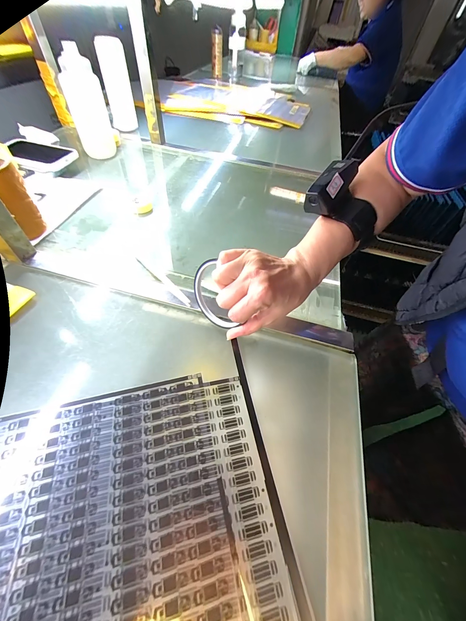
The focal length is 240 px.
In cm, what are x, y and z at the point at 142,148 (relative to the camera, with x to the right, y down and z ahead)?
(-25.0, -44.8, 66.3)

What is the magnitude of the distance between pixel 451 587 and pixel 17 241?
4.727ft

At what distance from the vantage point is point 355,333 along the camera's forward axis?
1278 millimetres

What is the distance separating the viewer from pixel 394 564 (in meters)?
0.791

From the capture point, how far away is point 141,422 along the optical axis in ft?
0.785

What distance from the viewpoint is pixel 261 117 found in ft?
2.956

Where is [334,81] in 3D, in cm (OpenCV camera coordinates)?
(72.6, -163.8, 171.5)

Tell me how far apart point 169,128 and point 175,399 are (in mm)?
989

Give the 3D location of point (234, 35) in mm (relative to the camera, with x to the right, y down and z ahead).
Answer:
(6, -1366, 1191)

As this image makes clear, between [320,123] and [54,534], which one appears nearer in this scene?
[54,534]

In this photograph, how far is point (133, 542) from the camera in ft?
0.614

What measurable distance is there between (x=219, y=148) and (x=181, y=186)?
25.66 inches

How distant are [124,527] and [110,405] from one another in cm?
10.2

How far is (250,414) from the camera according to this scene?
0.255 meters

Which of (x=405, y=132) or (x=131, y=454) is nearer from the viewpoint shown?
(x=131, y=454)

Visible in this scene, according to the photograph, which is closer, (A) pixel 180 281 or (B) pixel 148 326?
(B) pixel 148 326

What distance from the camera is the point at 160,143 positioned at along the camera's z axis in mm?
680

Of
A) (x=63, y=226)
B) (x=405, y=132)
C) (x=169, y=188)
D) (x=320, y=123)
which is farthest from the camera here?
(x=320, y=123)

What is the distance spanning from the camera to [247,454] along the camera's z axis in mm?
230

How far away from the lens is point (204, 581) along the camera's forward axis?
0.178 metres

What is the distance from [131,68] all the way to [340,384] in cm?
92.4

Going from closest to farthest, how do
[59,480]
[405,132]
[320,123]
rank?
[59,480], [405,132], [320,123]

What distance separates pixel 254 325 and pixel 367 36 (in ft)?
7.502
